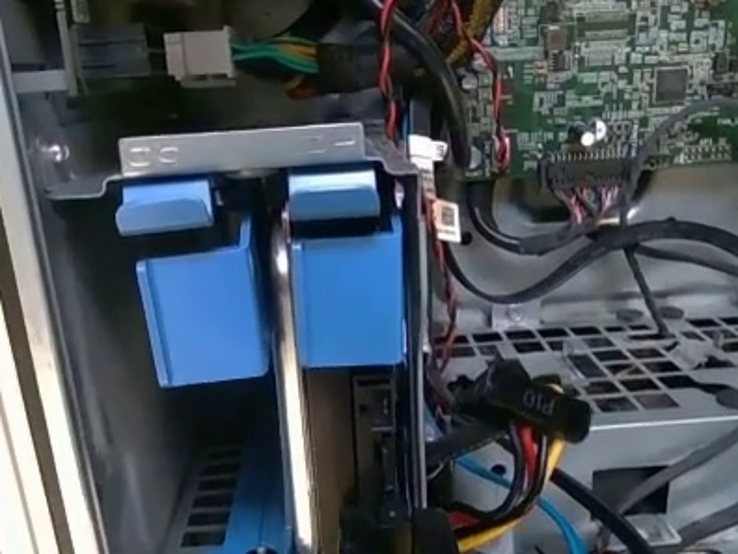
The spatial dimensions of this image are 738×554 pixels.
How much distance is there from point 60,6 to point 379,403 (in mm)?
99

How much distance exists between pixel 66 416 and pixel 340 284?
0.058 m

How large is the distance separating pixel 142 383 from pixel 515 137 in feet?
0.531

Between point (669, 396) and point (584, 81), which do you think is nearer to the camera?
point (669, 396)

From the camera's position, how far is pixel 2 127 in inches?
4.70

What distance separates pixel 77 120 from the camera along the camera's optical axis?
0.148m

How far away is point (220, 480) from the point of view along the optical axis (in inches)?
9.36

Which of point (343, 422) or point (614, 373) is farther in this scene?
point (614, 373)

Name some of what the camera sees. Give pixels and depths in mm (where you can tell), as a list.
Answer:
- green motherboard (712, 21): 268 mm
- disk (351, 271): 141 mm
- small white tag (451, 219): 242 mm
- black cable connector (537, 411)

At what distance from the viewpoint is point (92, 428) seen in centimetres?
14.7

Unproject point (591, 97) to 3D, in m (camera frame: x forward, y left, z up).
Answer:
(0.273, -0.080, 0.064)

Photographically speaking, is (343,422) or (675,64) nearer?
(343,422)

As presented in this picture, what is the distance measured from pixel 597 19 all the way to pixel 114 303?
19.5 centimetres

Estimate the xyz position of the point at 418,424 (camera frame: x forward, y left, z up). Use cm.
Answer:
(16.0, -1.1, -3.2)

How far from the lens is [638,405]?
0.755 ft

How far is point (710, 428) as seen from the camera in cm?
22.1

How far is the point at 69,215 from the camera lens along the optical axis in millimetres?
137

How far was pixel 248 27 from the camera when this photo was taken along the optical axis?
26.3 centimetres
